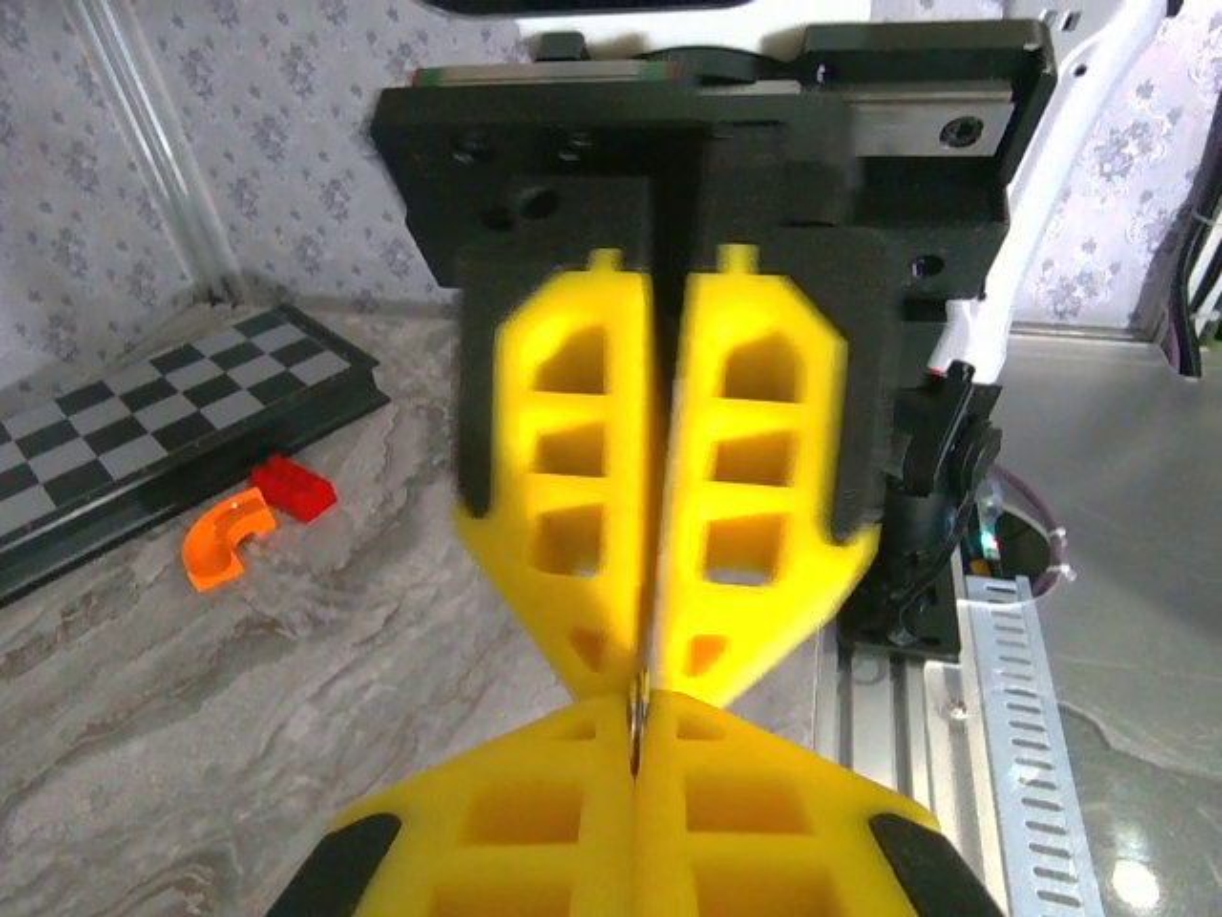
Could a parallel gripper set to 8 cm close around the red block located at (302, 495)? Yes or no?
Yes.
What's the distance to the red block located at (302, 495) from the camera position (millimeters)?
554 mm.
